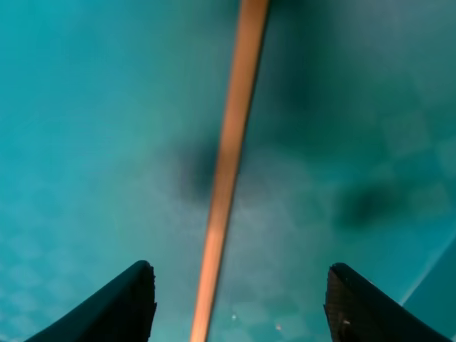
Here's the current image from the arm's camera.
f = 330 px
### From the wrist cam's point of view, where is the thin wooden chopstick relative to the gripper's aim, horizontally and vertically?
0.3 cm right; 7.0 cm up

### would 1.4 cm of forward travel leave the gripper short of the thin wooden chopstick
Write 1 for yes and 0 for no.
1

